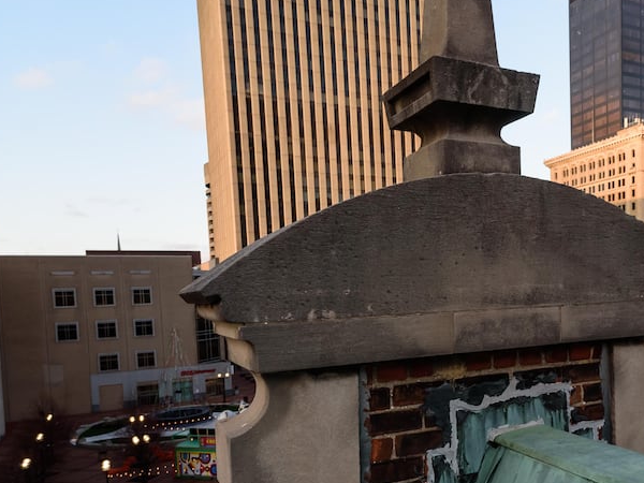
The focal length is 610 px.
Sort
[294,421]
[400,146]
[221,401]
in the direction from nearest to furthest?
[294,421], [221,401], [400,146]

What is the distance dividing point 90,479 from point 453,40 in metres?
33.0

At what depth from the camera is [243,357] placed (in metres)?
2.29

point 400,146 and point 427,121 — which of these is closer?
point 427,121

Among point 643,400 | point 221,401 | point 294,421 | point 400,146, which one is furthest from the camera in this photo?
point 400,146

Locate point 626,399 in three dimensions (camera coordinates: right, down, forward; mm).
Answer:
(1563, 805, 2818)

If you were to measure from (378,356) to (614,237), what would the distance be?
1350 mm

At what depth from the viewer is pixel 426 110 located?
2864 millimetres

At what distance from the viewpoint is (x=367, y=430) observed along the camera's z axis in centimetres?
242

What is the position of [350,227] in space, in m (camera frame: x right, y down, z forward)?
(0.14, -0.05, 2.39)

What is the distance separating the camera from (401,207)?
8.11ft

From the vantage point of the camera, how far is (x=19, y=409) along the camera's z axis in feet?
156

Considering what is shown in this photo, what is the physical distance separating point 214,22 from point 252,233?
75.4 ft

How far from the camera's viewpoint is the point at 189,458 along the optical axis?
28.9 meters

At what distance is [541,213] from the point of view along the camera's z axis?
2.68 m

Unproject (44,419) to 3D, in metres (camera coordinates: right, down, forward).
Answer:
(-16.77, 11.48, 42.05)

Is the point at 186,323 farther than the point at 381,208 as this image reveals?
Yes

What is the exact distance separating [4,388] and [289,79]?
41456 millimetres

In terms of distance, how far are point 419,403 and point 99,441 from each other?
3756cm

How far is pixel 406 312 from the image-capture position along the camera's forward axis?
2.45 meters

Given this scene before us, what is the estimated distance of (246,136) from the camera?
7055 cm

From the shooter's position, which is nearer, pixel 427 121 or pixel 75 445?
pixel 427 121

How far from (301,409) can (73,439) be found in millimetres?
40667
